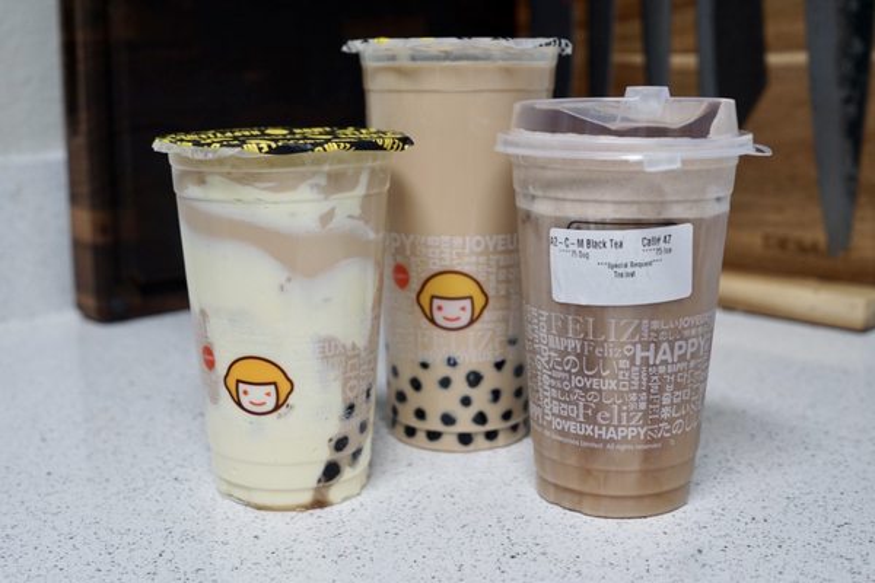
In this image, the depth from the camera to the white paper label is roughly 0.573 metres.
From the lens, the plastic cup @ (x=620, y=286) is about 0.575 metres away.
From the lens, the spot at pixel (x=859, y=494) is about 0.628 metres away.
